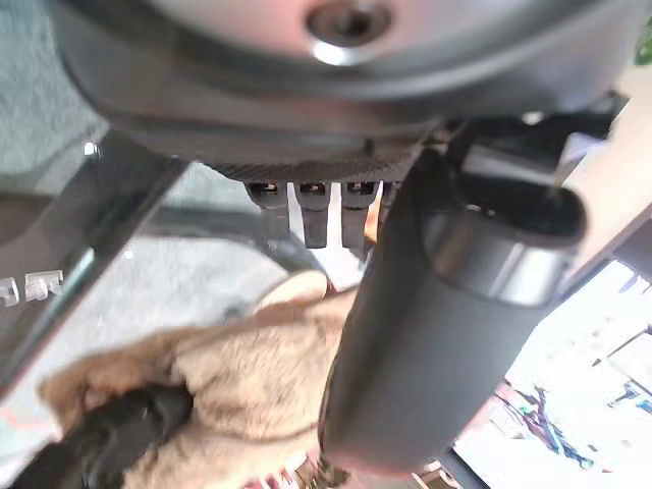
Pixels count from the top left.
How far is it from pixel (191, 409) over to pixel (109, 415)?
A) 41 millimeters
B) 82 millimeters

A) 41 millimeters

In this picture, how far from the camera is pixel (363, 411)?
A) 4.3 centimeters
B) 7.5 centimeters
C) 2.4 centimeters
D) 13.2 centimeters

B) 7.5 centimeters

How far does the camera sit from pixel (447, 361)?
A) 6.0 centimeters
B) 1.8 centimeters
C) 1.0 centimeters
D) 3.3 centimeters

A) 6.0 centimeters

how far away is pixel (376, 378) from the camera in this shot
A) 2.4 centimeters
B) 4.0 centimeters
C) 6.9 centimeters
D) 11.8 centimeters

C) 6.9 centimeters

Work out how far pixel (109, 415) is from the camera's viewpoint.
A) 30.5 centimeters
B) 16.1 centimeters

B) 16.1 centimeters

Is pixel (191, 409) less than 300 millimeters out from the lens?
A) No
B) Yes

B) Yes

